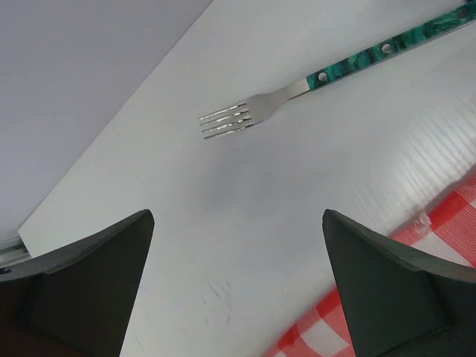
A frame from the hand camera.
- Which way should the teal handle at (420, 35) slide to get closer to the centre of the photo, right or left?
= left
- Looking through the wrist camera, on which side of the gripper would you find the teal handle at (420, 35): left or right?
= right
